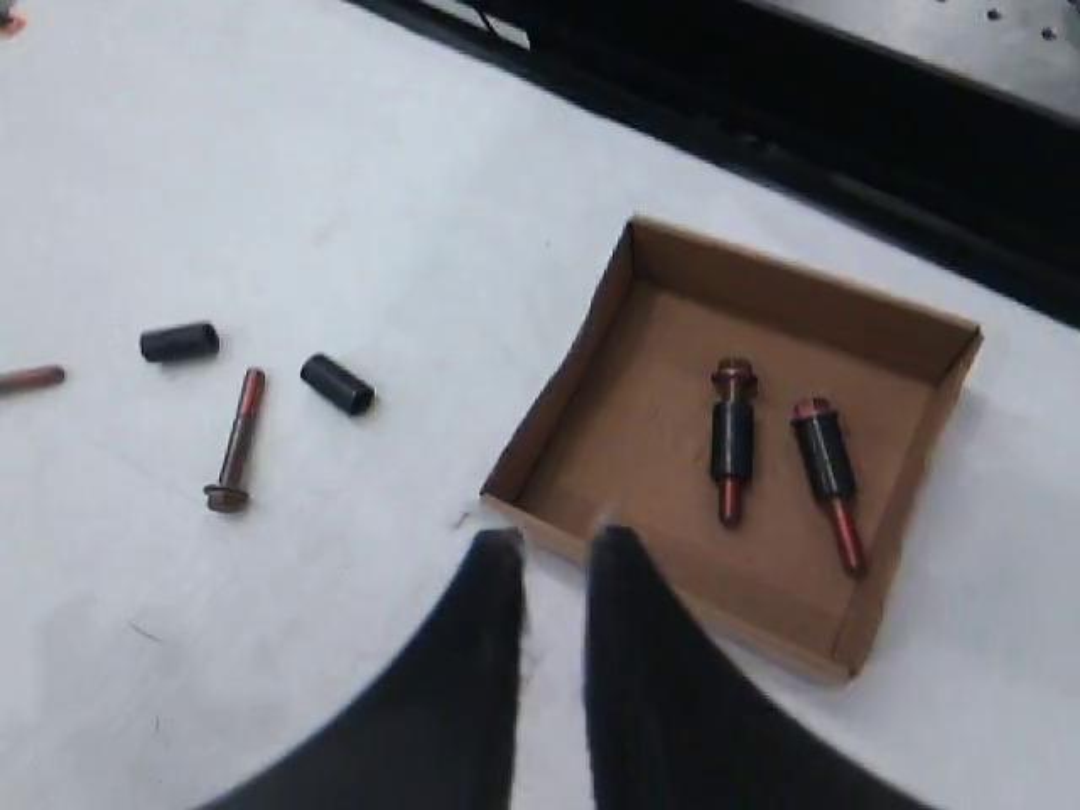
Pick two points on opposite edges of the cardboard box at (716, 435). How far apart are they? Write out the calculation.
True size: about 15.2 cm
Edge pixels: (552, 376), (914, 506)
Size in the image = sqrt((914 - 552)^2 + (506 - 376)^2) = 385 px
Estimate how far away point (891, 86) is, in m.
0.384
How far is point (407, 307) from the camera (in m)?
0.413
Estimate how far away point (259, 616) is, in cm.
36.6
